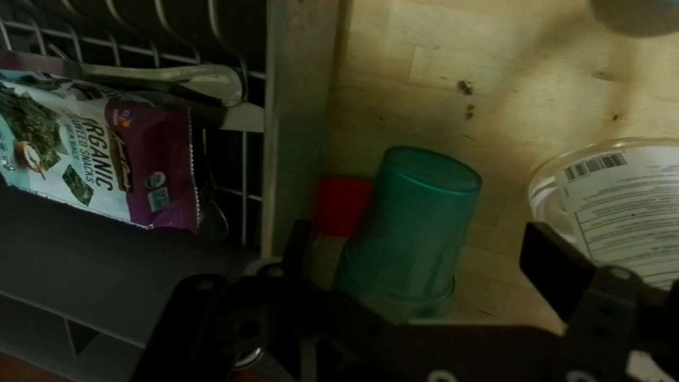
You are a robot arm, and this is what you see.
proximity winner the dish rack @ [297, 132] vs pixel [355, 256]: The dish rack @ [297, 132].
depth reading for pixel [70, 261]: 23.8 cm.
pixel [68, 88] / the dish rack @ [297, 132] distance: 14.1 cm.
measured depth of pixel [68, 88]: 22.1 cm.
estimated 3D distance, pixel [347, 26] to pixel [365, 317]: 21.5 cm.
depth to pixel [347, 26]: 25.4 cm.
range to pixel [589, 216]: 17.4 cm.
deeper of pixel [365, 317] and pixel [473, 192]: Pixel [473, 192].
